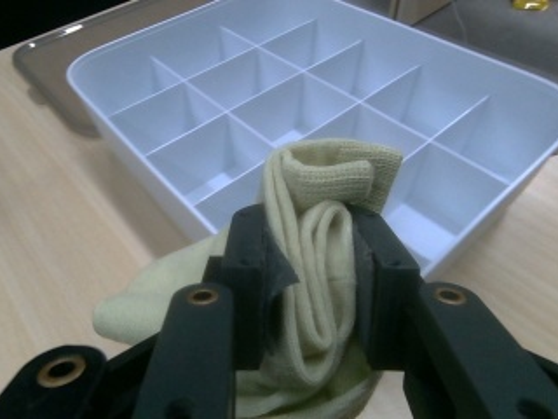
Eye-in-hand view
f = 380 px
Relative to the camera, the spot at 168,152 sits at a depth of two hundred seventy-one millimetres.
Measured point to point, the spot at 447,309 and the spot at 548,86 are two hundred fifty-eight millimetres apart.
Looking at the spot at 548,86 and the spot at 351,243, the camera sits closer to the spot at 351,243.
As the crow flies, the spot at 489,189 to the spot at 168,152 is two hundred sixteen millimetres.
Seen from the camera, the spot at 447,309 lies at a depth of sixty-four millimetres.
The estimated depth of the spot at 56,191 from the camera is three hundred twenty-one millimetres.
